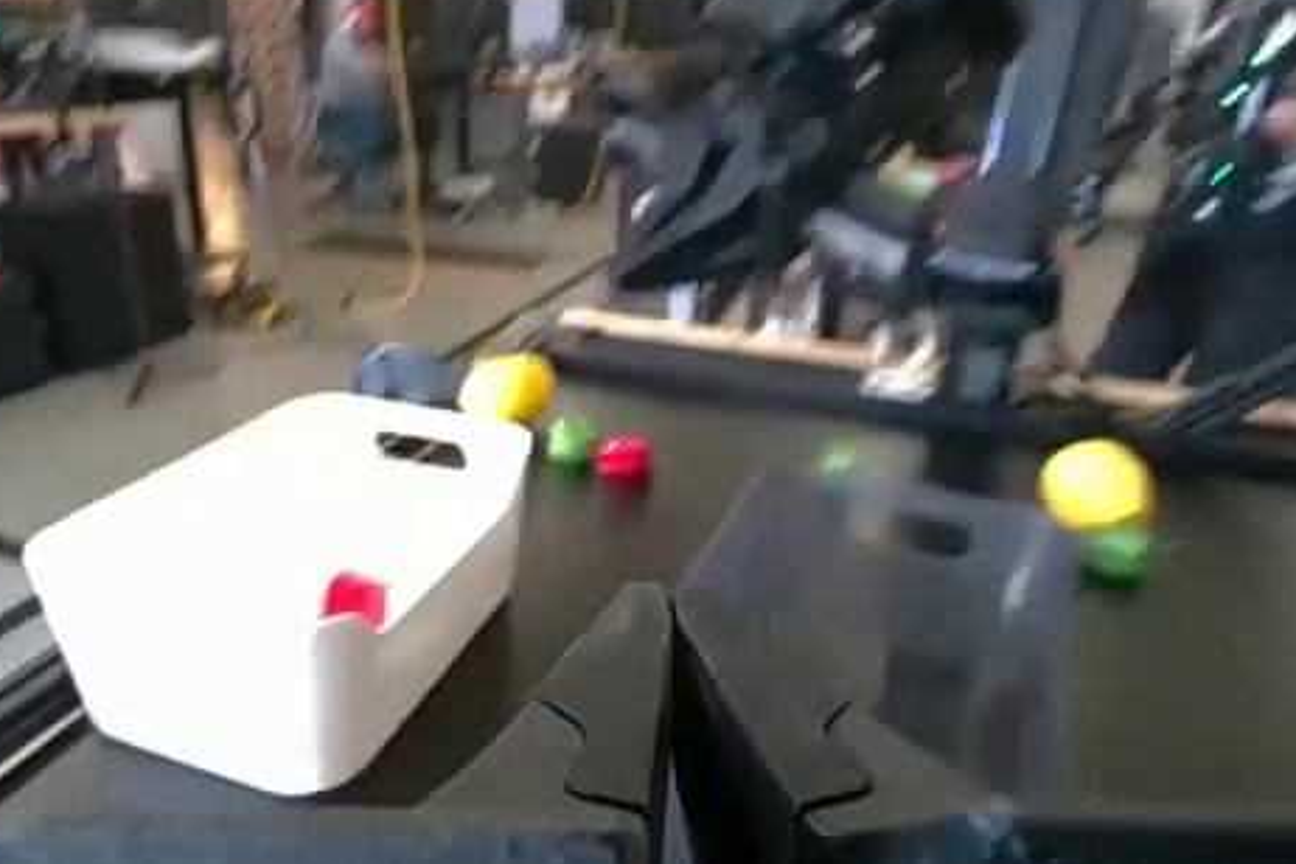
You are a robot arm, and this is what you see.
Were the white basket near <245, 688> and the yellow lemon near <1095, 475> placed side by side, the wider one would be the white basket.
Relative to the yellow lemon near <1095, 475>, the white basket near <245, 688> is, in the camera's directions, 41.3 centimetres left, 7.4 centimetres down and 21.2 centimetres back.
